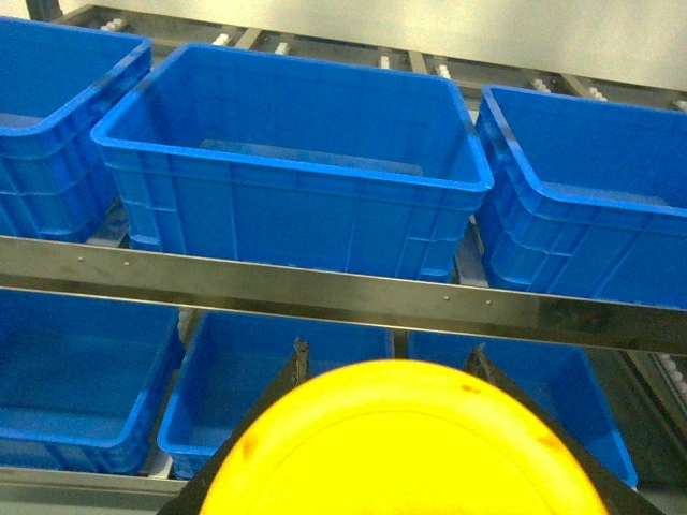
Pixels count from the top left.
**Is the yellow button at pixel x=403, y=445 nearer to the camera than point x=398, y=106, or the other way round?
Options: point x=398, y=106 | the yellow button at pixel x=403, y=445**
the yellow button at pixel x=403, y=445

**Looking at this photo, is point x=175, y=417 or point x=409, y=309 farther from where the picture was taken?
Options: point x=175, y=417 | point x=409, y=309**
point x=175, y=417

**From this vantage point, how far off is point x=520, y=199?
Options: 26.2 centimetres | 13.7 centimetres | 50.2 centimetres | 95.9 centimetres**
50.2 centimetres

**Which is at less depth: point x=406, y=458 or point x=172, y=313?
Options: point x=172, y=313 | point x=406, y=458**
point x=406, y=458

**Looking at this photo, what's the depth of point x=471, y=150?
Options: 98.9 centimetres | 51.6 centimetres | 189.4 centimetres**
51.6 centimetres

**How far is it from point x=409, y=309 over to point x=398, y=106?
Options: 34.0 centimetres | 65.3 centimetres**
34.0 centimetres

